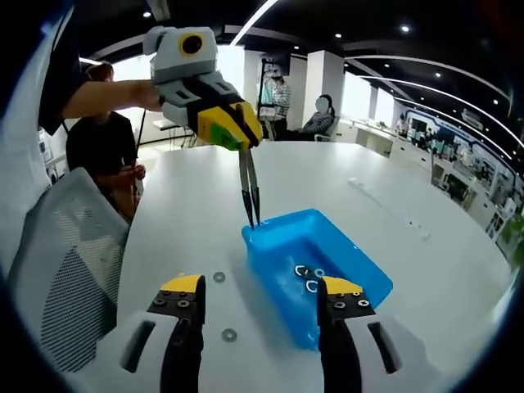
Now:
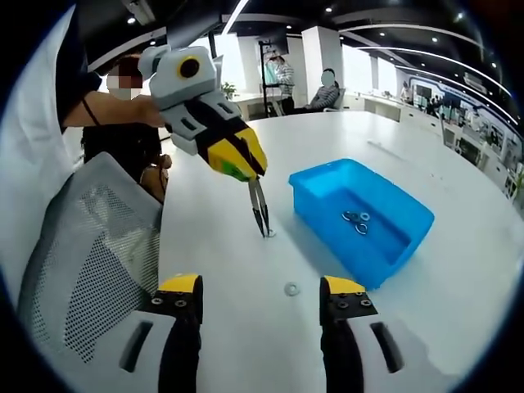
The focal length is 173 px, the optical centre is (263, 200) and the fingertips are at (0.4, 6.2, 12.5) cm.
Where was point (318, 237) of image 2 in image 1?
[263, 290]
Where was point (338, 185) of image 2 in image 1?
[299, 235]
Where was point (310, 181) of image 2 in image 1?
[266, 234]
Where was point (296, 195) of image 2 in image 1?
[248, 247]
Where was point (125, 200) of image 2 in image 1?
[96, 216]
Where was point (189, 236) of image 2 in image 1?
[148, 265]
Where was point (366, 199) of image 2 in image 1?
[326, 252]
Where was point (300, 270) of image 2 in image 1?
[239, 319]
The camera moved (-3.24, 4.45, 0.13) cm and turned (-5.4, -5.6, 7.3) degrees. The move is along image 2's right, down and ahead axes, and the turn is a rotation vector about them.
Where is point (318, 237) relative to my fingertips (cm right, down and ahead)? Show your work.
Same point in image 1: (263, 290)
Lens distortion: too large to triangulate
Depth: about 19.9 cm
Right of the camera: about 6.7 cm
Down from the camera: about 4.4 cm
From the fingertips = (right, down, depth) - fingertips = (6.7, 4.4, 19.9) - (0.4, 6.2, 12.5) = (6.3, -1.8, 7.4) cm
Would closing now pinch that exact spot? no
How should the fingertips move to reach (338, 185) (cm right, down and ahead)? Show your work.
Same point in image 1: (299, 235)
Lens distortion: too large to triangulate
Depth: about 26.2 cm
Right of the camera: about 12.2 cm
Down from the camera: about -2.4 cm
From the fingertips = (right, down, depth) - fingertips = (12.2, -2.4, 26.2) - (0.4, 6.2, 12.5) = (11.8, -8.6, 13.7) cm
Would closing now pinch that exact spot? no
